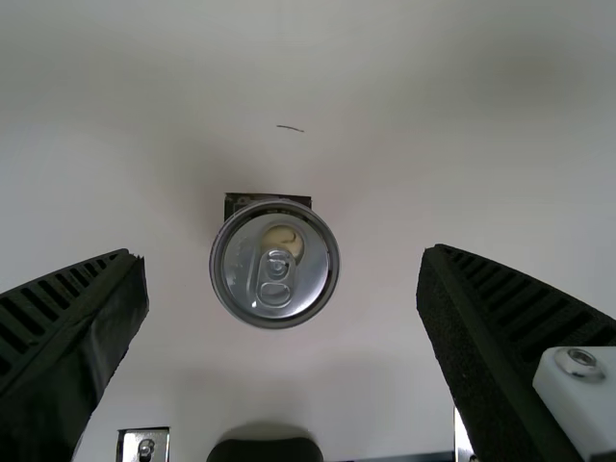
How far does the spot at pixel 105,185 lie from the point of view of this shot (cm)? Format: JSON
Answer:
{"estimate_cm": 28.9}
What is the distance between the camera and the spot at pixel 550,265 (cm)? Format: JSON
Answer:
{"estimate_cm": 34.2}
Can you tell how far the spot at pixel 411,38 is from the camera (cm)? Format: JSON
Answer:
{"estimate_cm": 32.9}
what is distance of the spot at pixel 205,68 to the camera
Report lengths in cm. Format: JSON
Answer:
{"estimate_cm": 30.3}
